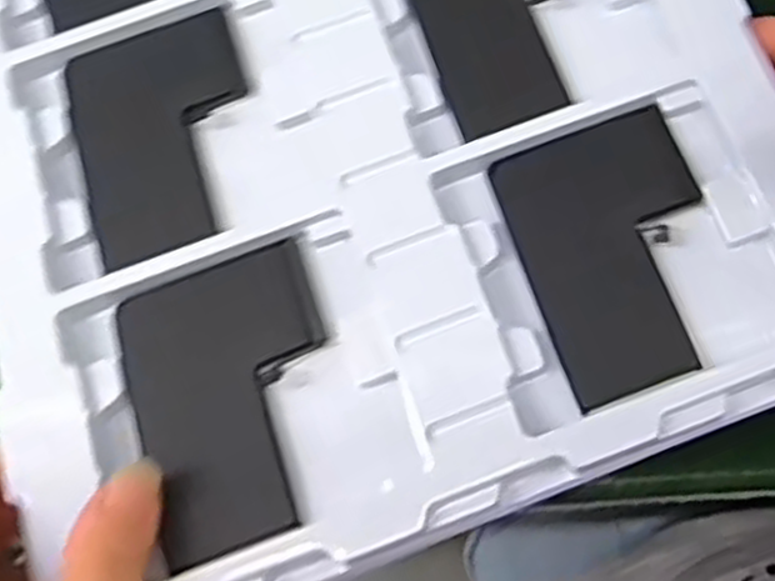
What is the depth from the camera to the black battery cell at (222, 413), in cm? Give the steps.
Opposite edges: (205, 269), (263, 542)
Actual size across the line of sight ≈ 9.0 cm
Apparent size = sqrt((263 - 205)^2 + (542 - 269)^2) = 279 px
Focal length ≈ 910 px
Depth = focal length * actual size / apparent size = 910 * 9.0 / 279 = 29.4 cm
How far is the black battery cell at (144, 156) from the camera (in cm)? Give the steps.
Opposite edges: (132, 37), (196, 241)
Actual size across the line of sight ≈ 7.8 cm
Apparent size = sqrt((196 - 132)^2 + (241 - 37)^2) = 214 px
Depth = focal length * actual size / apparent size = 910 * 7.8 / 214 = 33.2 cm
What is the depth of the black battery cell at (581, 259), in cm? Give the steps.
Opposite edges: (573, 132), (670, 380)
Actual size across the line of sight ≈ 8.9 cm
Apparent size = sqrt((670 - 573)^2 + (380 - 132)^2) = 266 px
Depth = focal length * actual size / apparent size = 910 * 8.9 / 266 = 30.4 cm
